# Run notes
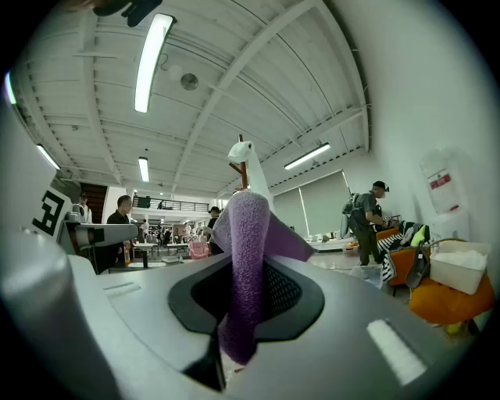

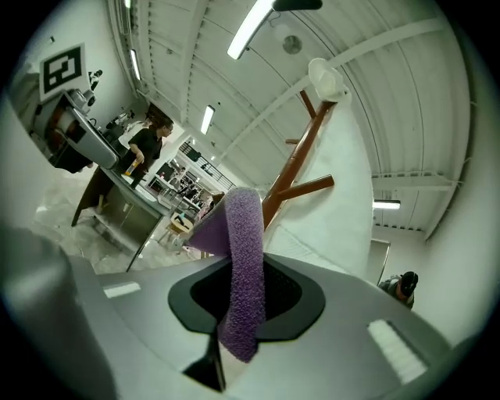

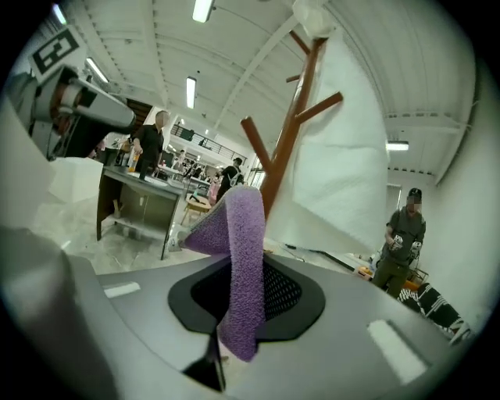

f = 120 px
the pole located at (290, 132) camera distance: 0.20 meters
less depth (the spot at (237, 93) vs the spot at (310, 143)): The spot at (310, 143)
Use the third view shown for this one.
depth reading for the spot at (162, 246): 1.21 meters
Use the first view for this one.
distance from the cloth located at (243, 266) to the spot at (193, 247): 3.93 meters
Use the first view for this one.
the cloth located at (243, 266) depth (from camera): 0.08 meters
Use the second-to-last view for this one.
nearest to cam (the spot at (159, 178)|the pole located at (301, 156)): The pole located at (301, 156)
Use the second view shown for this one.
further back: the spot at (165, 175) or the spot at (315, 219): The spot at (165, 175)
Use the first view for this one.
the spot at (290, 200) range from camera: 4.45 meters
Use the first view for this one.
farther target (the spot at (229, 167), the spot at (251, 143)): The spot at (229, 167)
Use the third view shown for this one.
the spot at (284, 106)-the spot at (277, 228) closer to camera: The spot at (277, 228)
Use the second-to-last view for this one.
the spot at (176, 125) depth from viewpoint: 3.45 meters
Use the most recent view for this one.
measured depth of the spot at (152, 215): 1.27 meters
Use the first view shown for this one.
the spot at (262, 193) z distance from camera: 0.56 meters
